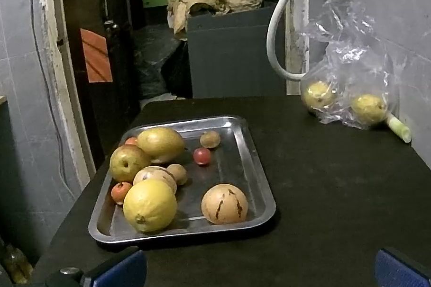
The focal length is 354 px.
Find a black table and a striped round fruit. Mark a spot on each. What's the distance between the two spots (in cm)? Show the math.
Black table: at (351, 217), depth ≈ 37.5 cm
Striped round fruit: at (224, 203), depth ≈ 35.1 cm
Gap across the image ≈ 13.7 cm
Depth gap = 37.5 - 35.1 = 2.4 cm
Total distance = √(gap across the image² + depth gap²) = √(13.7² + 2.4²) = 13.9 cm
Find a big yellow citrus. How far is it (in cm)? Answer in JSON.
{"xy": [149, 205], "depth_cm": 33.2}
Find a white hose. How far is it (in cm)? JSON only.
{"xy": [271, 39], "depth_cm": 80.4}
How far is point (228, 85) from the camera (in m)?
1.383
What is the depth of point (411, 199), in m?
0.398
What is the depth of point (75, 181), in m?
1.113
